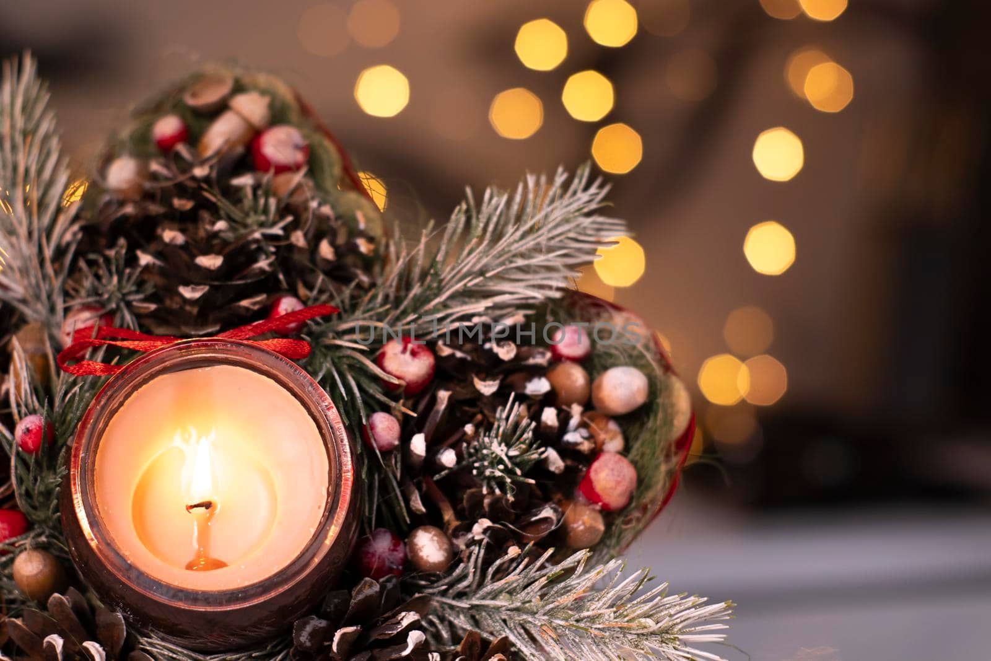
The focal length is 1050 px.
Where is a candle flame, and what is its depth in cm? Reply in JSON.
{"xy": [197, 464], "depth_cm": 25.4}
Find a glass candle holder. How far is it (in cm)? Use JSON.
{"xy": [212, 494], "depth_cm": 25.5}
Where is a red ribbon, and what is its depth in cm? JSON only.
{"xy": [166, 340], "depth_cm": 26.2}
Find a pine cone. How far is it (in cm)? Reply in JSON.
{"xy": [221, 243], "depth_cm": 28.1}
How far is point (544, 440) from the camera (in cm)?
28.2
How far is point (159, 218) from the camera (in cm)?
29.2
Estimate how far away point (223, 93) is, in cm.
30.6
